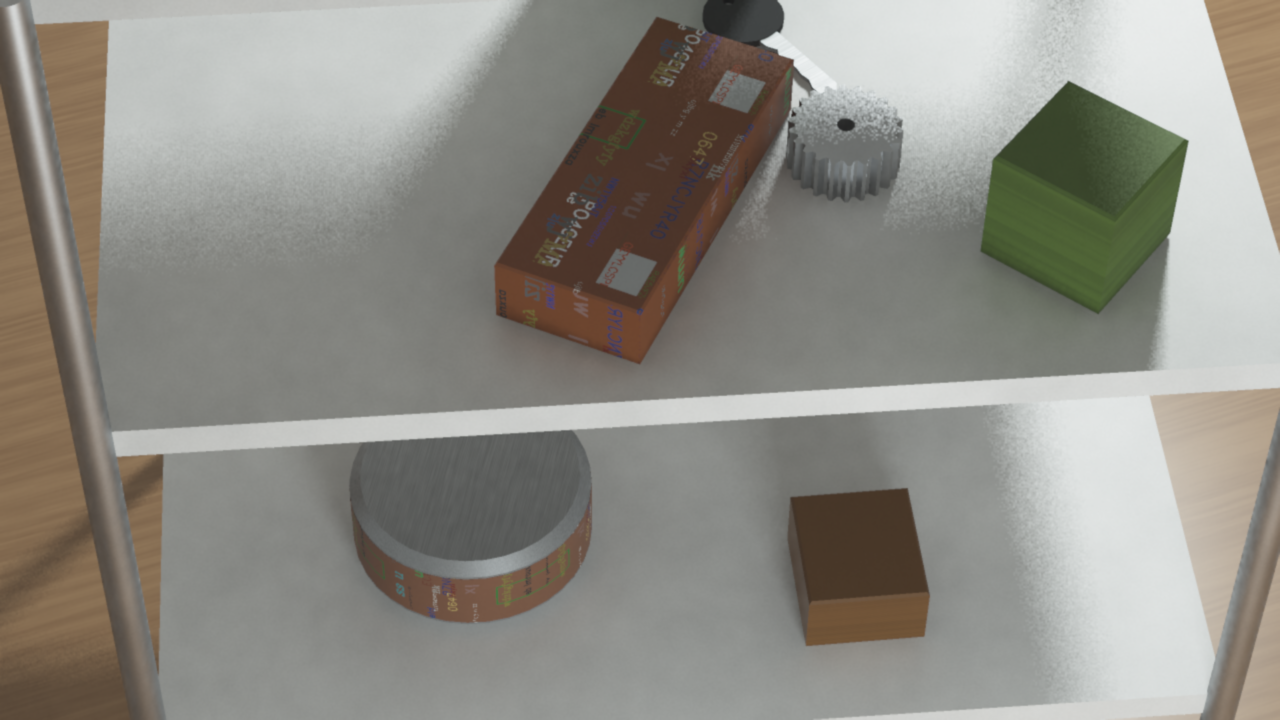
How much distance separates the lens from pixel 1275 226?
4.816ft

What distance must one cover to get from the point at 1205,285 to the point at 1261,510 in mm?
80

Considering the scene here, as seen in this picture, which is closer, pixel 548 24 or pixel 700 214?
pixel 700 214

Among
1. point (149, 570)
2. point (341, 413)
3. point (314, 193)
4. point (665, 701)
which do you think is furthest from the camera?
point (149, 570)

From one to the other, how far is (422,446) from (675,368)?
184mm

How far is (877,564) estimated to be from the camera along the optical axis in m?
1.07

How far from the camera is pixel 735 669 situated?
3.510ft

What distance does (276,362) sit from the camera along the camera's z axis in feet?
3.05

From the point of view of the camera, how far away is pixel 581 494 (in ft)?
3.53

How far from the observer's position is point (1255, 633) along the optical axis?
103.1cm

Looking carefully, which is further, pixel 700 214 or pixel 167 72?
pixel 167 72

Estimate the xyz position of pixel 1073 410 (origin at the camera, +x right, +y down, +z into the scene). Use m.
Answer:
(0.161, 0.019, 1.148)

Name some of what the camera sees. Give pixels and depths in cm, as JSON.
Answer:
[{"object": "box", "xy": [644, 190], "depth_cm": 94.4}, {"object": "block", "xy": [1083, 196], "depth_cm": 91.8}]

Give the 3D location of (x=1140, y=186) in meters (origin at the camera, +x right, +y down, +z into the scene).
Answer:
(0.149, -0.052, 0.921)

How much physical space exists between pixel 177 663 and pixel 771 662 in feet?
0.68

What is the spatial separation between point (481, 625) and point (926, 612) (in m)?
0.15

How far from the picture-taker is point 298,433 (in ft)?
3.01

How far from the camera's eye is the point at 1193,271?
0.96 metres
